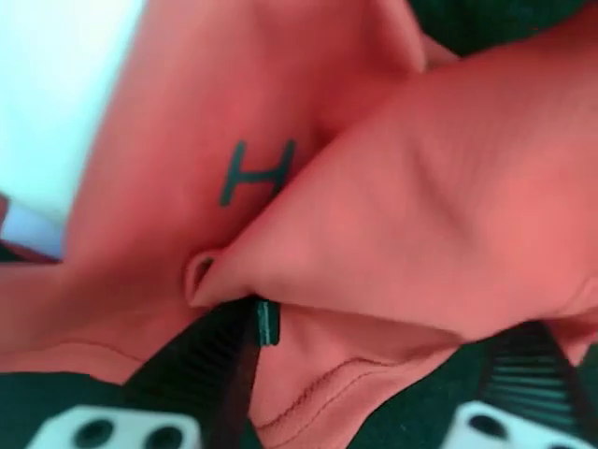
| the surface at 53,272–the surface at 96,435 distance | 3 inches |
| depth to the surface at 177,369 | 4 inches |
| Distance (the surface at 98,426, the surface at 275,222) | 2 inches |
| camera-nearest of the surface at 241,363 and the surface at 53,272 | the surface at 241,363 |
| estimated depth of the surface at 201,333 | 4 inches |
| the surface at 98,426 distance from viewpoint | 3 inches |
